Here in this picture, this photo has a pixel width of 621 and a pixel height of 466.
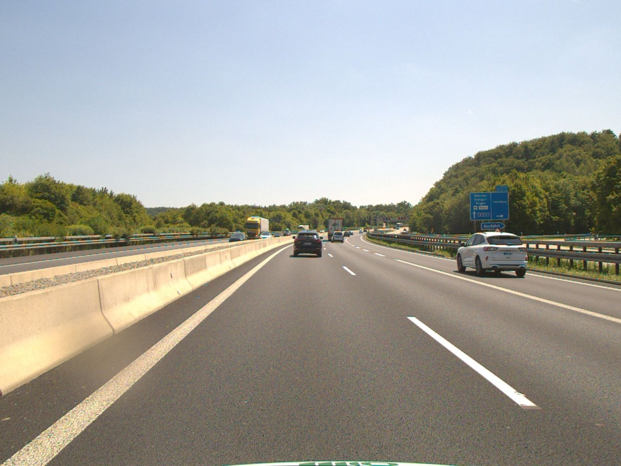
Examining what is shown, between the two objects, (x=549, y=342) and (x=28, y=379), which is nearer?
(x=28, y=379)

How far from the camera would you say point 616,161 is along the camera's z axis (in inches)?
2639

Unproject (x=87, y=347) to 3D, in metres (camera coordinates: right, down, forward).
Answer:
(-2.83, 1.38, 7.99)

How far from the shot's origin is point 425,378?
6.75 m

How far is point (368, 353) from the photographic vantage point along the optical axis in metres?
8.13

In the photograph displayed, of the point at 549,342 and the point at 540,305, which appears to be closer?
the point at 549,342

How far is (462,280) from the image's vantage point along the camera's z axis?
69.8 feet

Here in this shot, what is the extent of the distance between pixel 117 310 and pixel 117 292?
1.01 feet

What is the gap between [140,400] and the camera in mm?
5829

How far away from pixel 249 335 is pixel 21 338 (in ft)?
11.8

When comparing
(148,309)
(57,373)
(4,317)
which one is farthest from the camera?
(148,309)

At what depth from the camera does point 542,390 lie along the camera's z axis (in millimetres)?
6228

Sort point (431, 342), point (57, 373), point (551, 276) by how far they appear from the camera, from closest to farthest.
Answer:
point (57, 373) < point (431, 342) < point (551, 276)

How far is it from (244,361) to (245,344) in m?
1.12

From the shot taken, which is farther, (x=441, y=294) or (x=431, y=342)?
(x=441, y=294)

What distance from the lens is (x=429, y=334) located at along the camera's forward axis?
9.71m

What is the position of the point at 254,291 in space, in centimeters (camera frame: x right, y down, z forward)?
(-148, 146, 1645)

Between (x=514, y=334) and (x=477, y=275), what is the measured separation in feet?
50.2

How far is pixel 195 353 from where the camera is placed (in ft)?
26.0

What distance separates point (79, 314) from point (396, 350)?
422 centimetres

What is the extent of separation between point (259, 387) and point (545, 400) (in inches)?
108

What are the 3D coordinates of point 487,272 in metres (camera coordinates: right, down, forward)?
(6.55, 1.41, 23.20)

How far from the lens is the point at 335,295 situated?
15627 millimetres
